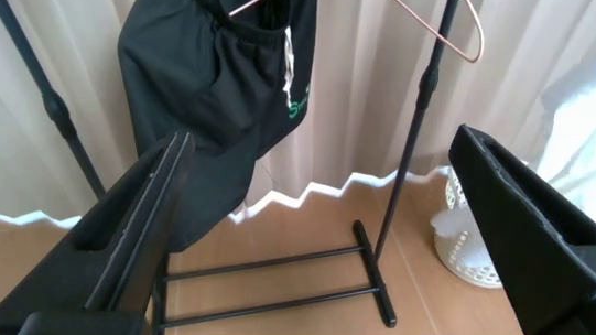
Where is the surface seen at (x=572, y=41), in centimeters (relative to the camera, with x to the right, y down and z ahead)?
(98.1, -45.2, 126.0)

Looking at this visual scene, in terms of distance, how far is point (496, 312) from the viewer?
1.291 metres

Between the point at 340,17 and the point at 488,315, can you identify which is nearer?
the point at 340,17

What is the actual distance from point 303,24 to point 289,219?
924mm

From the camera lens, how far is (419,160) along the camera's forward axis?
5.236ft

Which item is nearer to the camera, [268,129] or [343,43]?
[268,129]

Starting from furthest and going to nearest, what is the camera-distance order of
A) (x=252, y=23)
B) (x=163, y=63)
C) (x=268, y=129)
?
1. (x=268, y=129)
2. (x=252, y=23)
3. (x=163, y=63)

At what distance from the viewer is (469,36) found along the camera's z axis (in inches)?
46.20

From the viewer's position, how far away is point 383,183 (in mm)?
1656

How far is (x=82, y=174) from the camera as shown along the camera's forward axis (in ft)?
4.233

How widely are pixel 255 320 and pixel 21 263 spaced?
94.5 cm

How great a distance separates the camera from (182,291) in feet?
4.362

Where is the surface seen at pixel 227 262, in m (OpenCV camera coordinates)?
(-0.272, 0.370, 1.405)

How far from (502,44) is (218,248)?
1.288 m

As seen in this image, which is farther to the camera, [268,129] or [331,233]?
[331,233]

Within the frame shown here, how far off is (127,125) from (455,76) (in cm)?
114.1

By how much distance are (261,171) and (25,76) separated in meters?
0.825

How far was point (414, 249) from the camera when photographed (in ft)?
4.775

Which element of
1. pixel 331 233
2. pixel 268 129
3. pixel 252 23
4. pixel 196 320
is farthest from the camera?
pixel 331 233

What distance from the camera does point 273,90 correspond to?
72.1cm

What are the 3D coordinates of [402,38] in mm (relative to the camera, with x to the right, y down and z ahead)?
(341, -421, 1153)

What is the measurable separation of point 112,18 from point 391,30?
32.24 inches

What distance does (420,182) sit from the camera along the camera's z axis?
1686 millimetres
